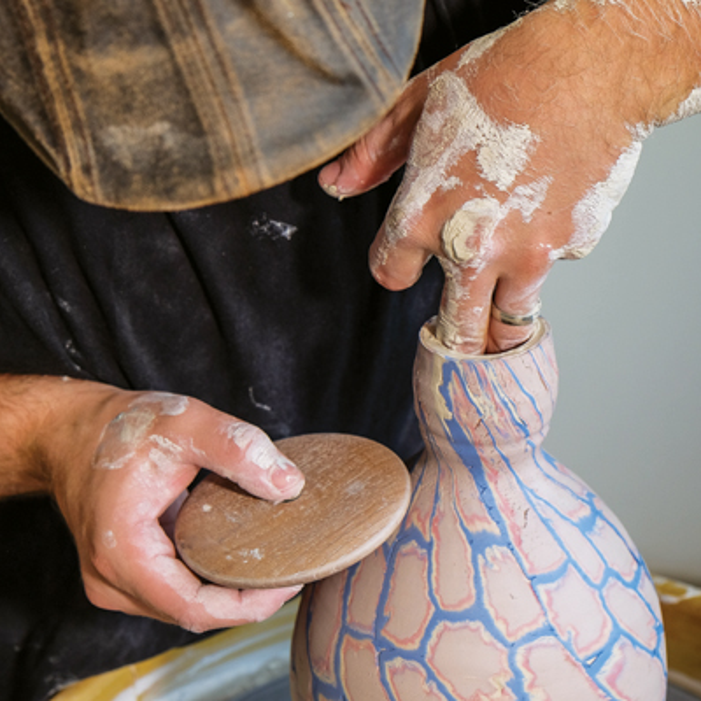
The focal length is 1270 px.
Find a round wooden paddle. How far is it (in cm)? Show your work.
Location: (298, 524)
Opposite edges: (181, 558), (409, 475)
Size in the image = sqrt((409 - 181)^2 + (558 - 475)^2) = 243 px
True size: about 10.0 cm
Distance = focal length * true size / size in the image = 1270 * 10.0 / 243 = 52.3 cm
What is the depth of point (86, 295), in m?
0.65
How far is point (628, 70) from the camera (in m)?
0.50
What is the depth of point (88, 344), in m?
0.66
